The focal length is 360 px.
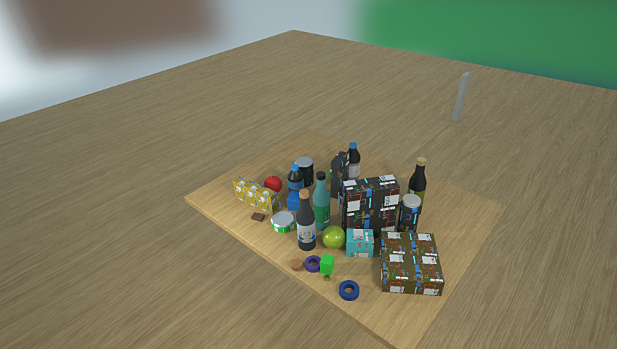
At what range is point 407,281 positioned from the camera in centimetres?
101.5

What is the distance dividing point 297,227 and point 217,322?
3.522 feet

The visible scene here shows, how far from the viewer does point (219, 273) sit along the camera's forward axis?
2.170m

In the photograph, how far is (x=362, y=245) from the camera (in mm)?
1135

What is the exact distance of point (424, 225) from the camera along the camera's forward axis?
1.277 meters

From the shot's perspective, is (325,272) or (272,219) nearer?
(325,272)

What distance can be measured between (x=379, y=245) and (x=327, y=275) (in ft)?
0.718

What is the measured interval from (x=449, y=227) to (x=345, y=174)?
421mm

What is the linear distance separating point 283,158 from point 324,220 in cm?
51.3

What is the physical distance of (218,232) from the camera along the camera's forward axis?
2.461 meters

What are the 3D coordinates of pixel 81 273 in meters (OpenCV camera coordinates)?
(-1.407, 0.615, 2.212)

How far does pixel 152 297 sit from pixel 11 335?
71.1cm

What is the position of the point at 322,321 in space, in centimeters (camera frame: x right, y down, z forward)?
(7.5, 77.7, 188.6)

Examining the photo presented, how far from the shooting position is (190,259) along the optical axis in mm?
2273

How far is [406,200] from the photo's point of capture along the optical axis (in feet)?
3.824

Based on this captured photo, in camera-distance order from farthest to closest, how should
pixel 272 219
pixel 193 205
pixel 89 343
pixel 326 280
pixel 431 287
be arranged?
pixel 89 343
pixel 193 205
pixel 272 219
pixel 326 280
pixel 431 287

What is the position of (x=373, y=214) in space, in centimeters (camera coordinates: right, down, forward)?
(21.2, 13.2, 116.5)

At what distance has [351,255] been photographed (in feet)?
3.826

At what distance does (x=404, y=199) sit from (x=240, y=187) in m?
0.617

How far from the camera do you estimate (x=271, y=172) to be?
1.579 m

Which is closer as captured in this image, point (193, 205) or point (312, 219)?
point (312, 219)

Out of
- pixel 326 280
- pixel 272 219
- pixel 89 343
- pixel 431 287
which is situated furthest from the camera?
pixel 89 343
